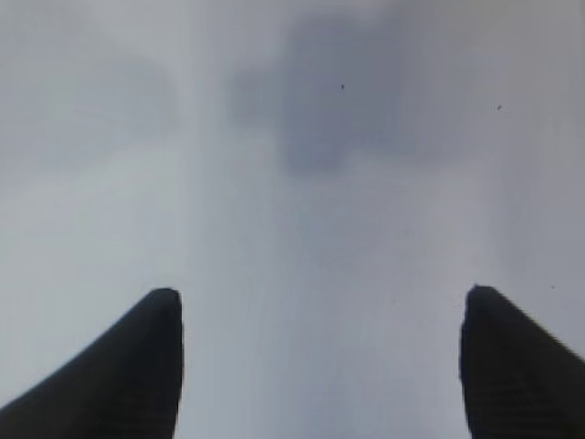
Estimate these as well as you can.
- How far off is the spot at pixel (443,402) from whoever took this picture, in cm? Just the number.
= 27.1
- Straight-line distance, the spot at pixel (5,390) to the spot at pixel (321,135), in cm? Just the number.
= 15.6
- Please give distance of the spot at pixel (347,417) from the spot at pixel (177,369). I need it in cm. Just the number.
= 16.3
